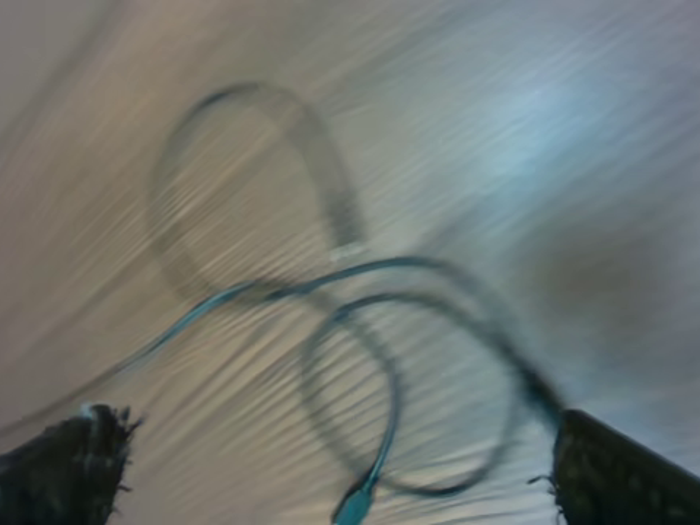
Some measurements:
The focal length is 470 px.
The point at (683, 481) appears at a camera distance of 66 millimeters.
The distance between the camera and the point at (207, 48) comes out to 308 millimeters.
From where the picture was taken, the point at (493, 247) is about 249 millimeters away.
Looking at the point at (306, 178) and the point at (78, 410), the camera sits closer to the point at (306, 178).
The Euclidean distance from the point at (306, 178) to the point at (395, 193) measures 58 millimeters.
